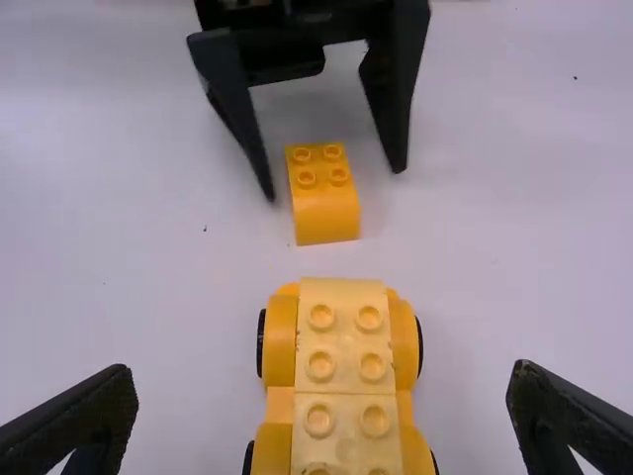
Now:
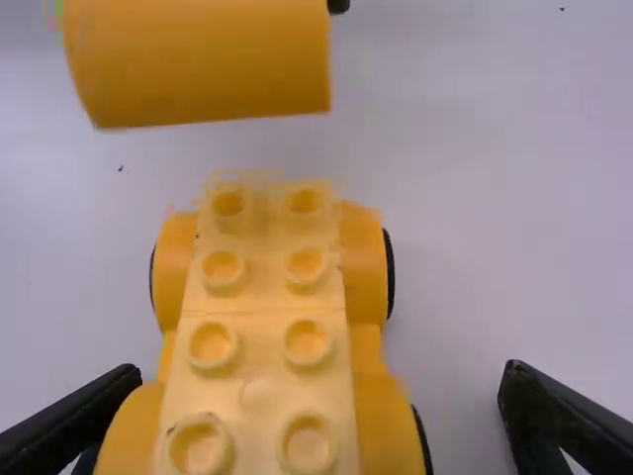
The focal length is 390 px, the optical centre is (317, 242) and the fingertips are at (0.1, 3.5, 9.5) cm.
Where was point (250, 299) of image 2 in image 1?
[338, 386]
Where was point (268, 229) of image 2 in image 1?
[345, 334]
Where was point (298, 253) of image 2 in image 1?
[366, 355]
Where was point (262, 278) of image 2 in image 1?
[344, 371]
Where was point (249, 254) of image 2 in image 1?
[336, 354]
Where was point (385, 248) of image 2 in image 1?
[417, 333]
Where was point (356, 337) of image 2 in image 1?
[399, 405]
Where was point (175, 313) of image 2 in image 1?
[281, 380]
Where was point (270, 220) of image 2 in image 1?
[346, 327]
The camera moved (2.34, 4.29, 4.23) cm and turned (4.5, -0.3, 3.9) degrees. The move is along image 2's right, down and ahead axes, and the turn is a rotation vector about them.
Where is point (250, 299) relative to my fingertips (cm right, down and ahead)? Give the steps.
Same point in image 1: (338, 386)
Lens distortion: small
Without the rotation = (338, 386) rotated by (-4.5, 0.3, -3.9) degrees = (352, 420)
Shift in y = 420 − 299 = 121 px
Pixels from centre = 420 − 242 = 178 px
Depth = (focal length × move down − pixels from centre × move ahead) ÷ shift = (390 × 4.29 − 178 × 4.23) ÷ 121 = (1673.1 − 752.94) ÷ 121 = 920.16 ÷ 121 = 7.6 cm
Right of the camera = (x − centre x) × depth ÷ focal length = (250 − 317) × 7.6 ÷ 390 = -1.3 cm
Down from the camera = (y − centre y) × depth ÷ focal length = (299 − 242) × 7.6 ÷ 390 = 1.1 cm
Offset = (right, down, depth) − fingertips = (-1.3, 1.1, 7.6) − (0.1, 3.5, 9.5) = (-1.4, -2.4, -1.9) cm
Between the fingers? no
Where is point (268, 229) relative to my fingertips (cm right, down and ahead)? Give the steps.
Same point in image 1: (345, 334)
Lens distortion: small
Without the rotation = (345, 334) rotated by (-4.5, 0.3, -3.9) degrees = (355, 365)
Shift in y = 365 − 229 = 136 px
Pixels from centre = 365 − 242 = 123 px
Depth = (focal length × move down − pixels from centre × move ahead) ÷ shift = (390 × 4.29 − 123 × 4.23) ÷ 136 = (1673.1 − 520.29) ÷ 136 = 1152.81 ÷ 136 = 8.5 cm
Right of the camera = (x − centre x) × depth ÷ focal length = (268 − 317) × 8.5 ÷ 390 = -1.1 cm
Down from the camera = (y − centre y) × depth ÷ focal length = (229 − 242) × 8.5 ÷ 390 = -0.3 cm
Offset = (right, down, depth) − fingertips = (-1.1, -0.3, 8.5) − (0.1, 3.5, 9.5) = (-1.2, -3.8, -1.0) cm
Between the fingers? no
